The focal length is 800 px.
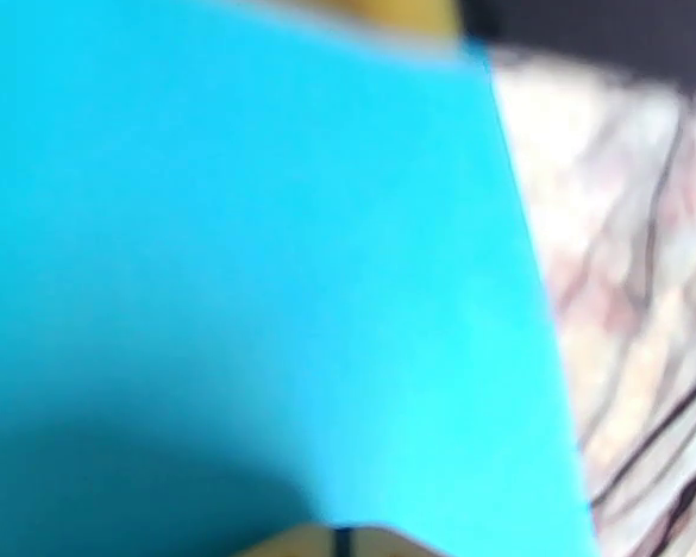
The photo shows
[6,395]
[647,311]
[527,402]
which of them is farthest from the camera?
[647,311]

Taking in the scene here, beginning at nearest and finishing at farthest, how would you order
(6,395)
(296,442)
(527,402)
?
(6,395) < (296,442) < (527,402)

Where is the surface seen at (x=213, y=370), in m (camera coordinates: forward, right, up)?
(0.086, -0.015, -0.010)

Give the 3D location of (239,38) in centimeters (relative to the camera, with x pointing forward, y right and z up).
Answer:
(8.1, -1.2, 2.5)

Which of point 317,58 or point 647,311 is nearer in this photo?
point 317,58

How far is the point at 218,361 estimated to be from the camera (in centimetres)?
8.6

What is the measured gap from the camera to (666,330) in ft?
0.494

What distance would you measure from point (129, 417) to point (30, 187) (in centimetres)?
2.6

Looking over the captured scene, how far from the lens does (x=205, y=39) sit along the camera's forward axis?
78mm

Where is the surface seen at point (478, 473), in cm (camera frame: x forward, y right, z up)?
(11.8, 2.0, -3.0)

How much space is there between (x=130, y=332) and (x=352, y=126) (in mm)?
35

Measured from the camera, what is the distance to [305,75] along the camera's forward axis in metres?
0.087

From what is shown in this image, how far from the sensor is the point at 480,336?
11.2cm

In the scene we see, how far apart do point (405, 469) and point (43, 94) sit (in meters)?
0.068

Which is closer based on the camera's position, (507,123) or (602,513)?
(507,123)

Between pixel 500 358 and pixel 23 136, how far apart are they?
2.95 inches

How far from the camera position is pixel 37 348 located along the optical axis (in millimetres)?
73

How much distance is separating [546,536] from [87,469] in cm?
8.7

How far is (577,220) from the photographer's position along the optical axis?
0.124 meters

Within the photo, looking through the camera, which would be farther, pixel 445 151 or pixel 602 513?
pixel 602 513

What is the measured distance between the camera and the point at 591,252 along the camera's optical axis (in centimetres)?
12.8

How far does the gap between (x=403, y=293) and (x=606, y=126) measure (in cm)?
5.1

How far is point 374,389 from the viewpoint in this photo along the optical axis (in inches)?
3.97
